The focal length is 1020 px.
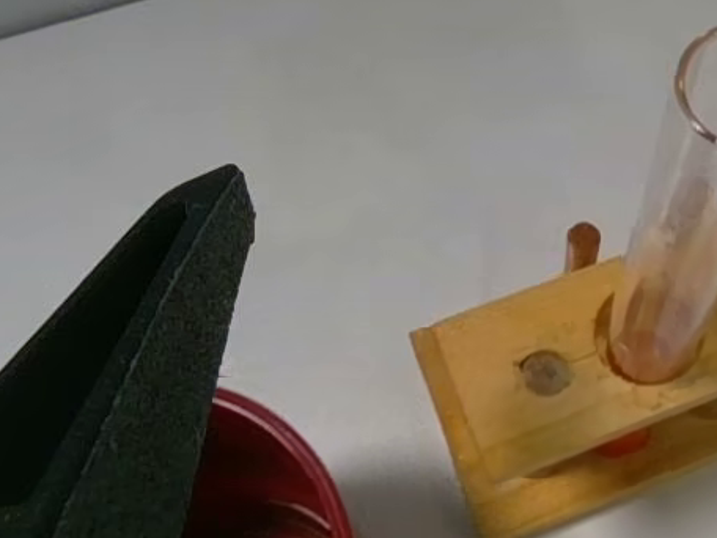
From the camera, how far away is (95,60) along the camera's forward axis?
36.0cm

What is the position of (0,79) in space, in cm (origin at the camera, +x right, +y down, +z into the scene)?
(-11.5, -6.3, 36.2)

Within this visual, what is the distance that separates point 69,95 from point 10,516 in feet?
0.961

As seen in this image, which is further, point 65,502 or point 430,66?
point 430,66

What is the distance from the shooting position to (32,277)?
12.99 inches

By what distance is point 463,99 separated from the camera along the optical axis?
1.088 ft

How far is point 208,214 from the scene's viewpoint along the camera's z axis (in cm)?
11.4

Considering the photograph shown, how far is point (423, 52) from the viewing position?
34.2 cm

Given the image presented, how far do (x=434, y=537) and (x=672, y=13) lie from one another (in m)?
0.190

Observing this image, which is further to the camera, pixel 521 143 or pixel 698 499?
pixel 521 143

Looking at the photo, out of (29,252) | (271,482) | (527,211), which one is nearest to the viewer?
(271,482)

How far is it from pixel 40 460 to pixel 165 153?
26.0 centimetres

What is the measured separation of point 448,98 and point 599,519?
0.144m

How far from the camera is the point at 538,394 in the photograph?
199 mm

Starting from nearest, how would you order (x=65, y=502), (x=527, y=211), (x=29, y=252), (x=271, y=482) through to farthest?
(x=65, y=502), (x=271, y=482), (x=527, y=211), (x=29, y=252)

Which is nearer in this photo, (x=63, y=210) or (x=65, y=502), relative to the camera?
(x=65, y=502)

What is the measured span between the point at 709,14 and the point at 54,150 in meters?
0.221

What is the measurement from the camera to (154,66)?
1.167 feet

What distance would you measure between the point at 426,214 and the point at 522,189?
3.1 cm

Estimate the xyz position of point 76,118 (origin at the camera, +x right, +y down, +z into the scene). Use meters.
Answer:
(-0.089, -0.049, 0.351)

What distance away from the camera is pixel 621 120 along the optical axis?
32.0 cm

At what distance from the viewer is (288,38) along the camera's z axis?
0.352 m

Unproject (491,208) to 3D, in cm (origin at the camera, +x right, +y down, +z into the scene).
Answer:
(4.2, -1.9, 31.4)
